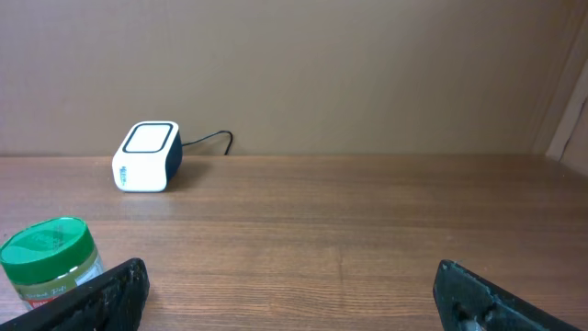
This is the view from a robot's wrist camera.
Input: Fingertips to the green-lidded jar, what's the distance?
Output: 0.26 m
